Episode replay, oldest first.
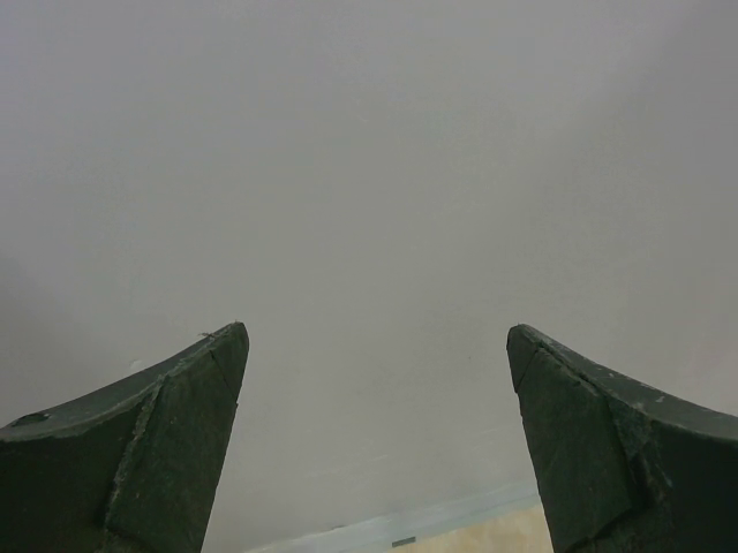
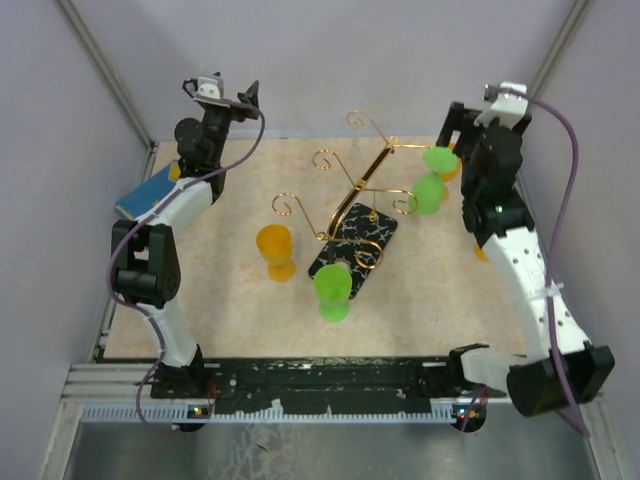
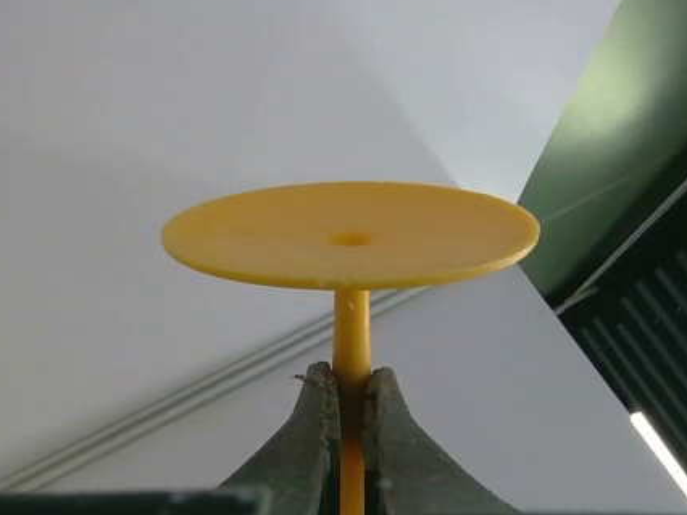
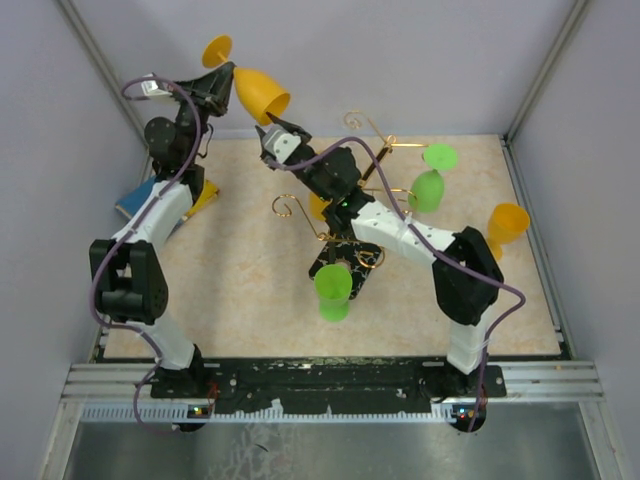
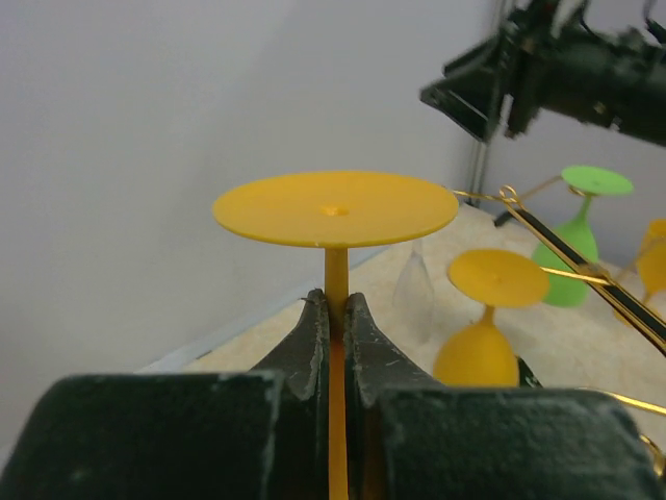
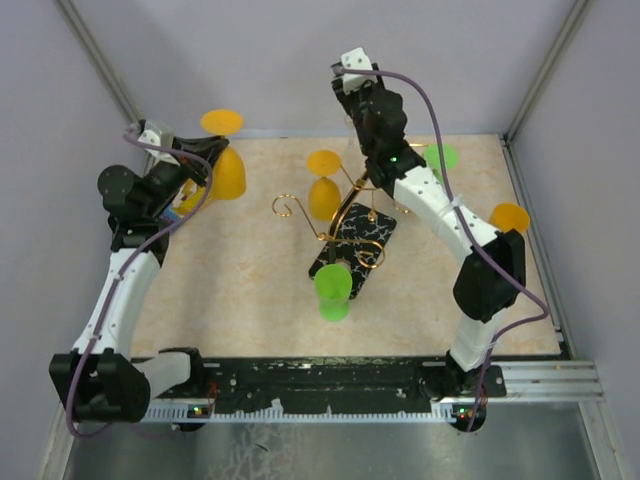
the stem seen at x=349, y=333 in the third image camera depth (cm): 13
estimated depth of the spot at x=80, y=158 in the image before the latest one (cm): 44
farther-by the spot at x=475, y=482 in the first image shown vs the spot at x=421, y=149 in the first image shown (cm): 16
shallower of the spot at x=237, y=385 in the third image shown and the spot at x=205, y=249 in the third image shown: spot at x=205, y=249 in the third image shown
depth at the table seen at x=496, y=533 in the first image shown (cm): 47
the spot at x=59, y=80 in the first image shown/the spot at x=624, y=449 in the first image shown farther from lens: spot at x=59, y=80 in the first image shown
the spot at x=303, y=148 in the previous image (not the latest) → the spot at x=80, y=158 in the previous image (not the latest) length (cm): 31
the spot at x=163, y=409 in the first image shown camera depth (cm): 9
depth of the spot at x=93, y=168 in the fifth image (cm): 46
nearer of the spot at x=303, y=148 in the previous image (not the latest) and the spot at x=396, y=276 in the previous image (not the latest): spot at x=303, y=148 in the previous image (not the latest)
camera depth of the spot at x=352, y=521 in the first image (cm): 48
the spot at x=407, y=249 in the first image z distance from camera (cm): 37
